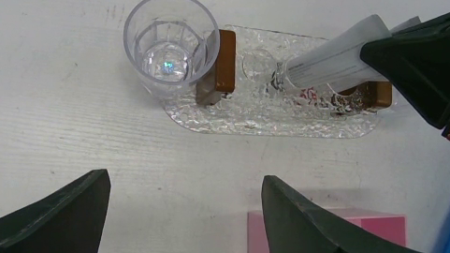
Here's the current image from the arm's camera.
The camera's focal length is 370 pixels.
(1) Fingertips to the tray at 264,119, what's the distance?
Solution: 0.293 meters
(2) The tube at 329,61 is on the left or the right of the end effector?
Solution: Right
